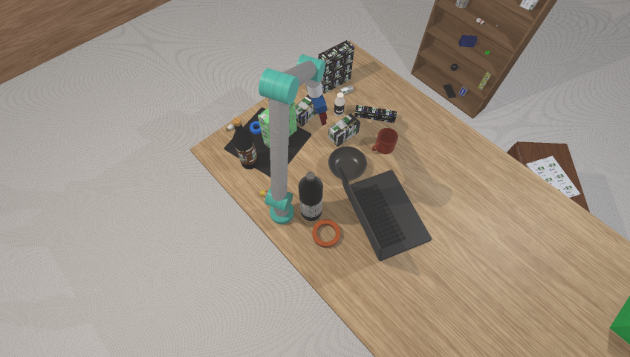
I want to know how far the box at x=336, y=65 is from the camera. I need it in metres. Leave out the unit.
1.62
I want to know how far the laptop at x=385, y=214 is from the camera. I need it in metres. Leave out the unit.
1.42
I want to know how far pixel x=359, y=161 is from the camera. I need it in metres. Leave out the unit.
1.53
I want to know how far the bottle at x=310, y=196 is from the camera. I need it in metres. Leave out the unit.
1.21
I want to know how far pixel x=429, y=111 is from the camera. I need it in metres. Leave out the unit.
1.68
